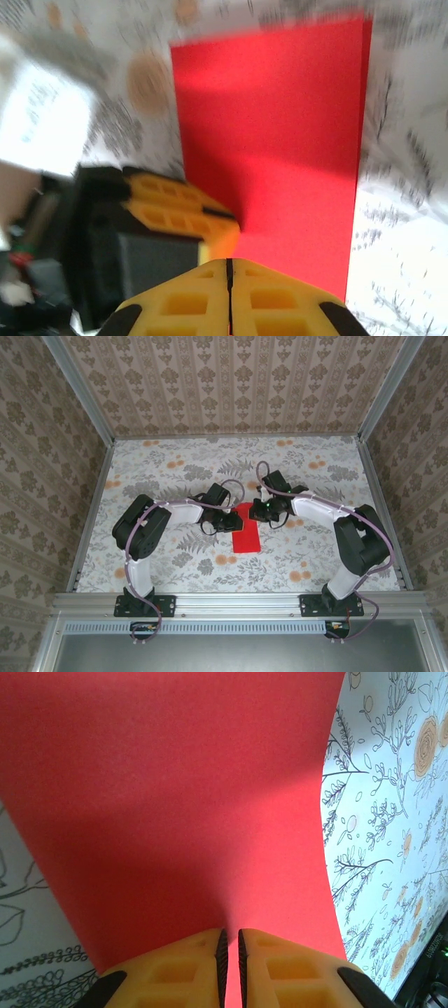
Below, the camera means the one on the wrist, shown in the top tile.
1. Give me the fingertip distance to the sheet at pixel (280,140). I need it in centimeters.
~6.6 cm.
